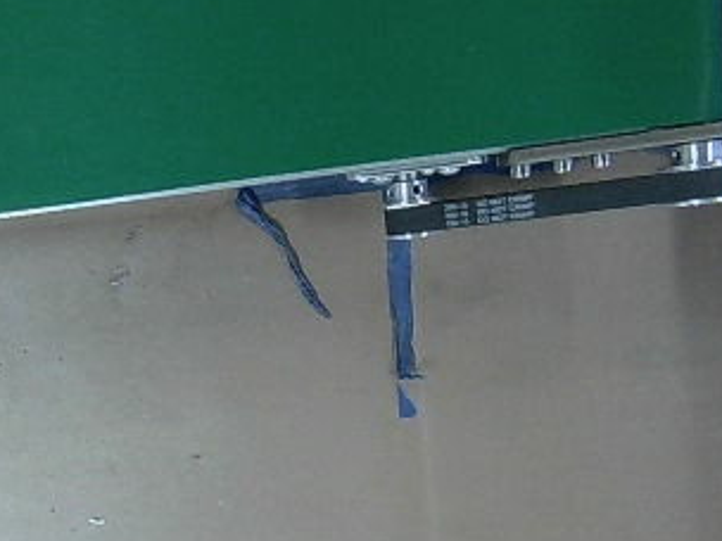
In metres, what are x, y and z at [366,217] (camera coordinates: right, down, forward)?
(0.002, -0.022, 0.467)

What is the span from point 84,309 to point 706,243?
0.262m

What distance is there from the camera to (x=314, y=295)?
18.43 inches

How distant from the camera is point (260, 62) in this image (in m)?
0.391

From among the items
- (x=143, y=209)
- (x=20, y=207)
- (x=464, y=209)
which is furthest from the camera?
(x=143, y=209)

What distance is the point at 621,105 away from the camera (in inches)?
15.67

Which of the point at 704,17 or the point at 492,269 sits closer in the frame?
the point at 704,17

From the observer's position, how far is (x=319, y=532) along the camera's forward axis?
474mm

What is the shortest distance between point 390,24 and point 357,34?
12mm

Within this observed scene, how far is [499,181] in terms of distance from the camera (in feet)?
1.344

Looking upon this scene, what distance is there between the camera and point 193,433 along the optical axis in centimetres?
46.8

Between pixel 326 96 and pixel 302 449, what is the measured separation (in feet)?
0.522

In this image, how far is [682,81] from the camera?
0.399 meters

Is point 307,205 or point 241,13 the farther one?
point 307,205

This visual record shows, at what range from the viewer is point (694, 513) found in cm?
48.4

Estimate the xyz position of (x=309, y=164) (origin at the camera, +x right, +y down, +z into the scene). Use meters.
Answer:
(-0.018, -0.037, 0.391)

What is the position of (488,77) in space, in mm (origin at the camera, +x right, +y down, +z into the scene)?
(43, -66, 395)

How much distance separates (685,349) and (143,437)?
0.765ft

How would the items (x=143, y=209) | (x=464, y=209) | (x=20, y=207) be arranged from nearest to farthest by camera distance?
(x=20, y=207) → (x=464, y=209) → (x=143, y=209)

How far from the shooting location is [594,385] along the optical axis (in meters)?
0.478

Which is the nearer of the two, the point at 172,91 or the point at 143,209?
the point at 172,91

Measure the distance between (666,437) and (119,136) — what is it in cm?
26.2

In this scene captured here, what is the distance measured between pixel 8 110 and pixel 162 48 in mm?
58
